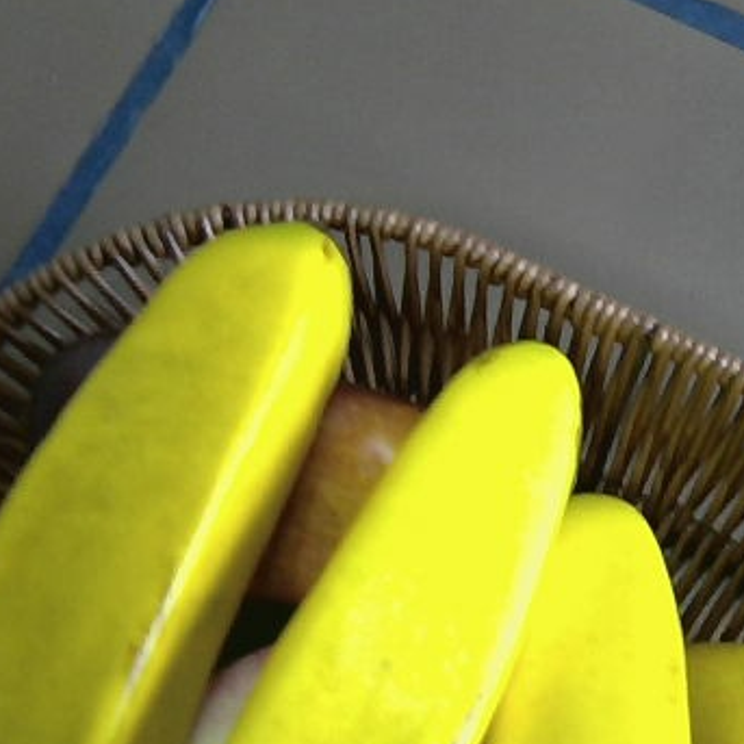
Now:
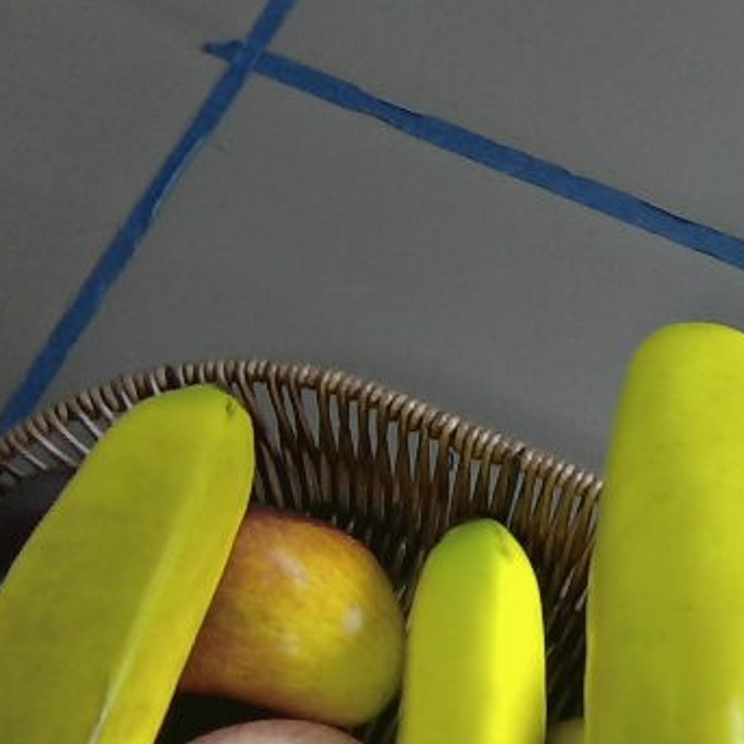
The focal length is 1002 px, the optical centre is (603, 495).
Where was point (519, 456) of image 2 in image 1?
[651, 334]
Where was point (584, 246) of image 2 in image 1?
[713, 86]
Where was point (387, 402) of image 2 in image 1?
[492, 261]
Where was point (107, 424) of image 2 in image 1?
[150, 270]
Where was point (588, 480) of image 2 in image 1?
[735, 367]
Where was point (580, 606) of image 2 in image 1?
[701, 513]
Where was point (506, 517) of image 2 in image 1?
[623, 407]
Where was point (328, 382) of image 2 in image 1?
[420, 234]
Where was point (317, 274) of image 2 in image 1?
[393, 106]
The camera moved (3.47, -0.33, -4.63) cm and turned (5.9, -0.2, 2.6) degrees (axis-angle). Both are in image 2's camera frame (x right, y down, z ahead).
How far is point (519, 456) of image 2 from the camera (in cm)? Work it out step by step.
Same point in image 1: (651, 334)
Lens distortion: small
With the camera's turn undone = (651, 334) rotated by (-5.9, 0.2, -2.6) degrees = (649, 436)
Parallax in x = 649 - 519 = 130 px
Pixels from centre = 649 - 603 = 46 px
Depth = (focal length * move right - pixels from centre * move ahead) / parallax = (1002 * 3.47 - 46 * (-4.63)) / 130 = (3476.94 - (-212.98)) / 130 = 3689.92 / 130 = 28.4 cm
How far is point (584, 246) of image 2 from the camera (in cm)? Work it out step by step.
Same point in image 1: (713, 86)
Lens distortion: small
With the camera's turn undone = (713, 86) rotated by (-5.9, 0.2, -2.6) degrees = (697, 197)
Parallax in x = 697 - 584 = 113 px
Pixels from centre = 697 - 603 = 94 px
Depth = (focal length * move right - pixels from centre * move ahead) / parallax = (1002 * 3.47 - 94 * (-4.63)) / 113 = (3476.94 - (-435.22)) / 113 = 3912.16 / 113 = 34.6 cm
